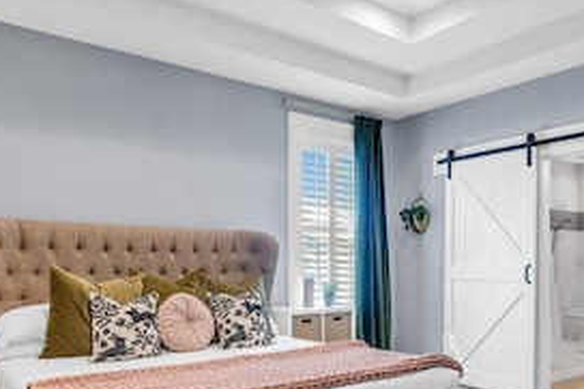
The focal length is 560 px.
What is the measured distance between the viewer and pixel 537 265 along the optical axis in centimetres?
439

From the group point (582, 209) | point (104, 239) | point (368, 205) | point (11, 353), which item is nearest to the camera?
point (11, 353)

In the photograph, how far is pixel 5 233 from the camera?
3356 millimetres

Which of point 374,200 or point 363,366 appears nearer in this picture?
point 363,366

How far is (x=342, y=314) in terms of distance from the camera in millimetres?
4610

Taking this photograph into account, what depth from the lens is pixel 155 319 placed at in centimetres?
310

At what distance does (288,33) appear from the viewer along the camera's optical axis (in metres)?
4.11

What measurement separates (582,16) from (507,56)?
562 mm

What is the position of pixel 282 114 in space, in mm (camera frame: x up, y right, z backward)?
(637, -68, -4864)

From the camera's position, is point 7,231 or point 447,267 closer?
point 7,231

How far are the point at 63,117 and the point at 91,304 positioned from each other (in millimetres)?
1418

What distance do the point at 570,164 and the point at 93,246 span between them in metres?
5.85

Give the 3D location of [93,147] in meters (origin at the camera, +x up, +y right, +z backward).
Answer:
(0.29, -1.33, -3.91)

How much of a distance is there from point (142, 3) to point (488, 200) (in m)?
3.10

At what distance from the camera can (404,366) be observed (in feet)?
8.14

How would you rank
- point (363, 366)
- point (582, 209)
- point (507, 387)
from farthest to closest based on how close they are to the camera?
point (582, 209)
point (507, 387)
point (363, 366)

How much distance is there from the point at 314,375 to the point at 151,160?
2387mm

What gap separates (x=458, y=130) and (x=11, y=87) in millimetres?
3568

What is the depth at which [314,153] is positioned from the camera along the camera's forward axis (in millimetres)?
5075

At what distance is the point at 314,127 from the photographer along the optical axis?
5059mm

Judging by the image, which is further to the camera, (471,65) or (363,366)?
(471,65)

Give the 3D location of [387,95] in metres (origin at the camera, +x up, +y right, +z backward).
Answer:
(0.81, 0.83, -4.89)

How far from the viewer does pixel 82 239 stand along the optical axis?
362 centimetres
